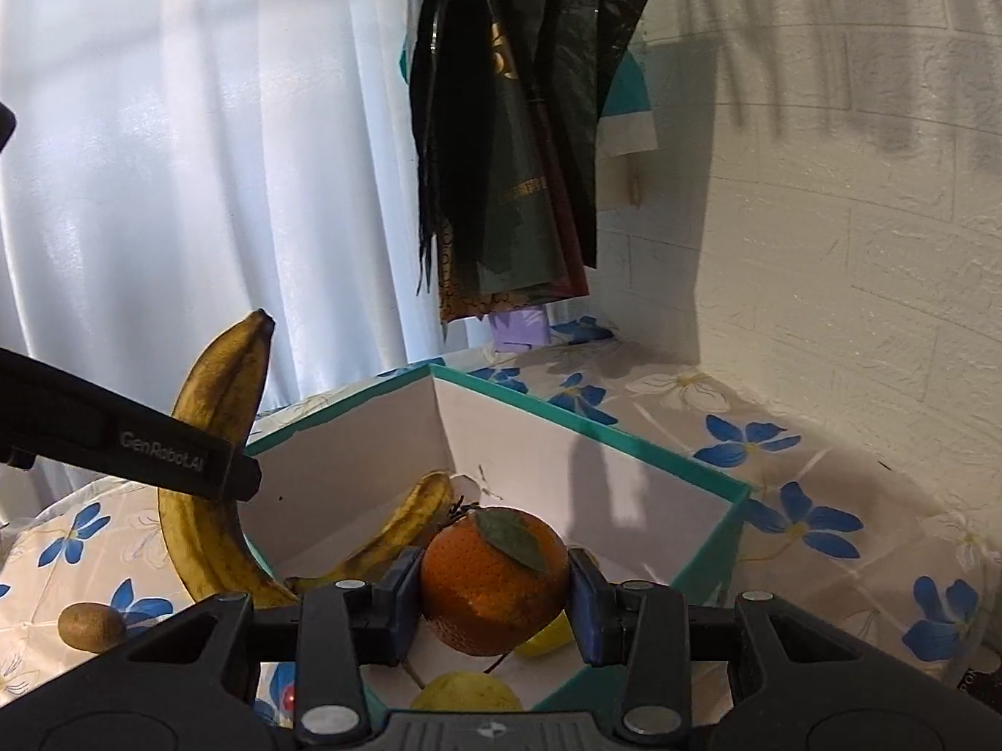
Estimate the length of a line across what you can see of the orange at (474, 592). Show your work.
Physical size ≈ 3.5 cm
Opposite edges: (430, 626), (555, 533)
Size in pixels = √((555 − 430)² + (626 − 533)²) = 156 px
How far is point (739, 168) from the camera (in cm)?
44.8
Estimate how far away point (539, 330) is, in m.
0.54
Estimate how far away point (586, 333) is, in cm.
73.5
